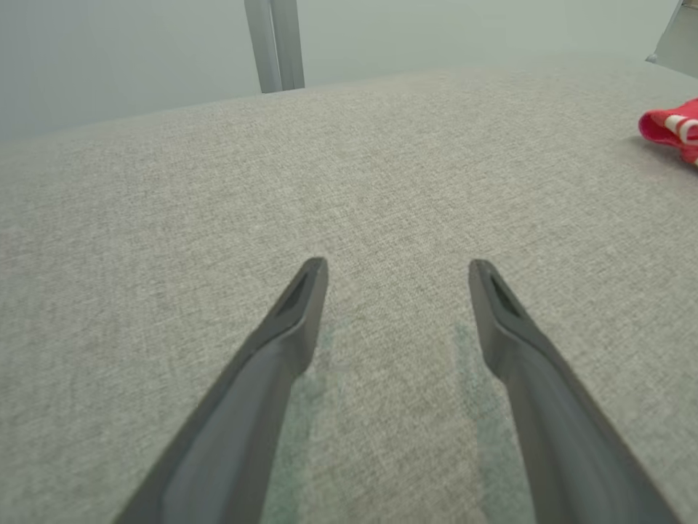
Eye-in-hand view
How far is the spot at pixel (224, 191) from where the picture was taken?
Answer: 6.8 in.
Tell me the distance from the camera to the spot at pixel (693, 490).
Answer: 3.4 in.
i need the depth for the spot at pixel (384, 257)
Answer: 5.6 in.
What's the camera depth reading for the spot at pixel (137, 47)?
Answer: 18.2 in.
